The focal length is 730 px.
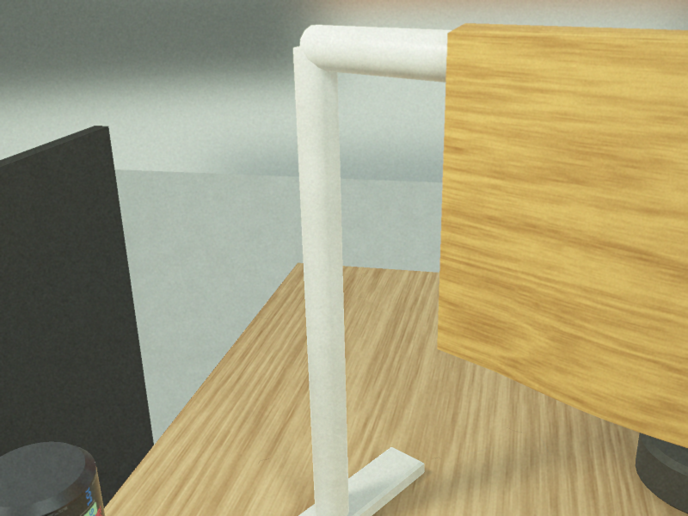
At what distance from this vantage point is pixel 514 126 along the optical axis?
28.8cm

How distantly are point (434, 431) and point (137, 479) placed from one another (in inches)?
8.89

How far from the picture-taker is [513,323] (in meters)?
0.314

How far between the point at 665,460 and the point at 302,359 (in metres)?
0.324

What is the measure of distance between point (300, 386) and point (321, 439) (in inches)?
7.82

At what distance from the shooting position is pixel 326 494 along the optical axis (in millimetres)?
454

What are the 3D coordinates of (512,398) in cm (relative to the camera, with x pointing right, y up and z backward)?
(14.2, -11.8, -61.2)

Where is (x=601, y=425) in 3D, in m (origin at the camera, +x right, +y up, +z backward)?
(0.202, -0.131, -0.573)

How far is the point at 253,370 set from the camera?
665 mm

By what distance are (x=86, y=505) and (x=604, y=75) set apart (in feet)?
0.901

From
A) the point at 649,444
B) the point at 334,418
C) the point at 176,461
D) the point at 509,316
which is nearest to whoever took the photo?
the point at 509,316

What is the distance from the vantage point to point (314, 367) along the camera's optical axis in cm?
42.4

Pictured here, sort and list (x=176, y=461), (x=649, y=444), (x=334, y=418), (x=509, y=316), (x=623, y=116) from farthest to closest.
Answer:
(x=176, y=461) → (x=649, y=444) → (x=334, y=418) → (x=509, y=316) → (x=623, y=116)

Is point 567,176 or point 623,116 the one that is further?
point 567,176

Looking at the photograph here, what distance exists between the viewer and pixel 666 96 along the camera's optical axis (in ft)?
0.809

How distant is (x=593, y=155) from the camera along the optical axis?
0.882 feet

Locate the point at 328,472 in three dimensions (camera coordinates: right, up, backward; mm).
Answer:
(-9, -132, -448)

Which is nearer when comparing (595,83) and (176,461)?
(595,83)

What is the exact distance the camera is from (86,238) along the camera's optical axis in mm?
882

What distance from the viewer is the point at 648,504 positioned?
0.488 m

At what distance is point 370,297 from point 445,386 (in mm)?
198

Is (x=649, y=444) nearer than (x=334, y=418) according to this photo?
No

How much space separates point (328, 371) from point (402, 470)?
0.426 feet
